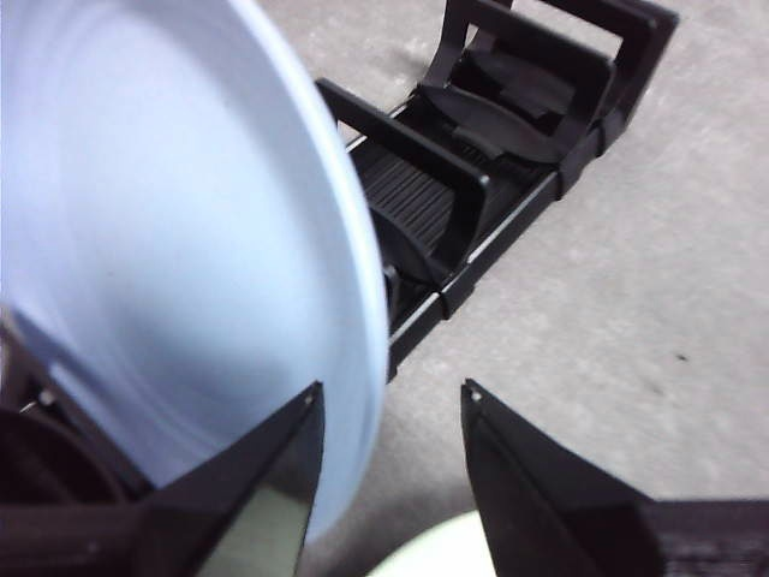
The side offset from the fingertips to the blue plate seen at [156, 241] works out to three inches left.
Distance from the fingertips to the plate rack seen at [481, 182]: five inches.
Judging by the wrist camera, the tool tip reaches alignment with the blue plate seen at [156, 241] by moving up.
